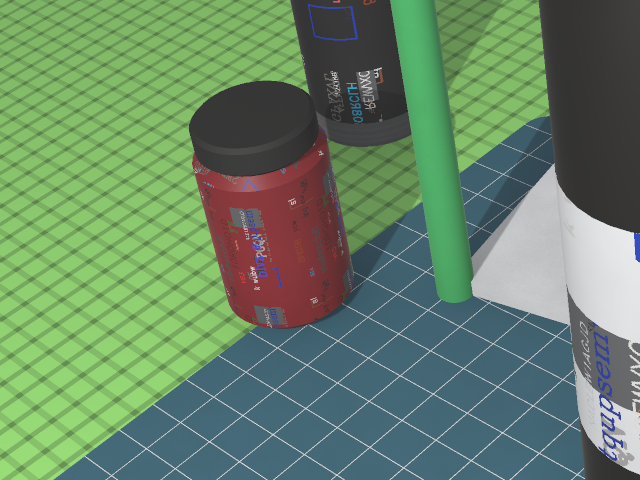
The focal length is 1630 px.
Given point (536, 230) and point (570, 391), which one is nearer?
point (570, 391)

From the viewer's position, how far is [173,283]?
2.644 feet

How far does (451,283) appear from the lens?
0.75 m

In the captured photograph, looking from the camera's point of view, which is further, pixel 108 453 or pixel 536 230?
pixel 536 230

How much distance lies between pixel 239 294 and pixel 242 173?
0.07 metres

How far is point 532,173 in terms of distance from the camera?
825 millimetres

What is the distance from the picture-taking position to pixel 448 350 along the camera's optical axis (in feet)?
2.40

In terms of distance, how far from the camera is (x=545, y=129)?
2.801 ft

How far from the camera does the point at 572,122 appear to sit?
0.52 meters

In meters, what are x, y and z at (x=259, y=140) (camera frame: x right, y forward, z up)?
(-0.026, 0.700, 0.043)

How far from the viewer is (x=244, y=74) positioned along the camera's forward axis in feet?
3.12

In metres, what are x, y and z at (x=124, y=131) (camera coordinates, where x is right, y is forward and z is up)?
(-0.110, 0.923, 0.061)

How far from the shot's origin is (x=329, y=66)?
845 mm

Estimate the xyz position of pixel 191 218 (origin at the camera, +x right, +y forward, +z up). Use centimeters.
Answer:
(-6.7, 84.6, 1.1)

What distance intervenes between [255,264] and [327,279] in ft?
0.12

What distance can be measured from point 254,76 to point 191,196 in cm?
11.5

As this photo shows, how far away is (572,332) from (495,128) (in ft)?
0.92

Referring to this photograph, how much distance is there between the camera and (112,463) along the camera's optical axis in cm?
71.1

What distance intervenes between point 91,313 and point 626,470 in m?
0.30

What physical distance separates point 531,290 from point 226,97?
0.16 m
